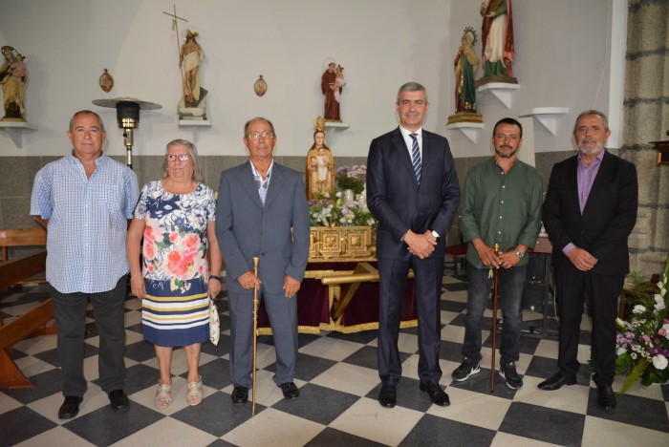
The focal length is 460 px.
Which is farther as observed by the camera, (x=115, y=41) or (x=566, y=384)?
(x=115, y=41)

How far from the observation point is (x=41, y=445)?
250 centimetres

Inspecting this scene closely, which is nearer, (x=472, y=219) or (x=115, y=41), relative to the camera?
(x=472, y=219)

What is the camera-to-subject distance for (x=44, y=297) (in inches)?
229

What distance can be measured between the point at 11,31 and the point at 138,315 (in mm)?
4596

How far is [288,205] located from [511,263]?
1523 mm

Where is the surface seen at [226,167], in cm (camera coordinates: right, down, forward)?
(-173, -90, 738)

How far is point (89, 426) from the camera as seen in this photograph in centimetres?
269

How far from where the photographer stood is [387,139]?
2.89 metres

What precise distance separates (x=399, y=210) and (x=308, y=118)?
5.37m

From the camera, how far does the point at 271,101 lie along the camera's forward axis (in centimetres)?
763

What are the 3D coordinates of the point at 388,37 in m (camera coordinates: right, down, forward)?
(0.95, -3.26, 8.05)

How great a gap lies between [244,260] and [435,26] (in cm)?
664

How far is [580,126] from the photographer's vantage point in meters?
2.97

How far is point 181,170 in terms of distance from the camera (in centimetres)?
276

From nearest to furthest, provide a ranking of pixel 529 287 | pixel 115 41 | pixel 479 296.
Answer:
pixel 479 296, pixel 529 287, pixel 115 41

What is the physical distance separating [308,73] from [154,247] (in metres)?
5.73

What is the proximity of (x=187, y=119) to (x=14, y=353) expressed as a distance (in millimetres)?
4060

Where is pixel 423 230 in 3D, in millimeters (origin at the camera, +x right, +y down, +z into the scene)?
(559, 45, 2873)

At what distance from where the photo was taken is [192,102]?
273 inches

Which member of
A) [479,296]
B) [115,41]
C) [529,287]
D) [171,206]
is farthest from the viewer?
[115,41]

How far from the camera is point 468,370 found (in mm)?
3307
